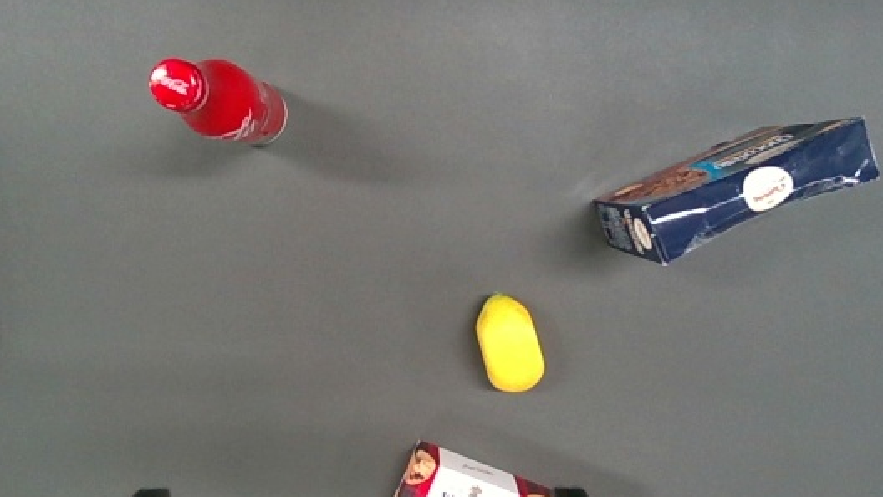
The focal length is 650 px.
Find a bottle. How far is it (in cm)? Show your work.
Pixel: (223, 102)
Endpoints: (198, 131), (236, 67)
Size in pixels = √((236 − 198)² + (131 − 67)²) = 74 px
Real size ≈ 4.7 cm
Distance from the camera = focal length × real size / size in pixels = 650 × 4.7 / 74 = 41.3 cm
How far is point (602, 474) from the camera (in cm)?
57.7
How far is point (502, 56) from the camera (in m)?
0.522
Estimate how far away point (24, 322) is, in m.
0.558
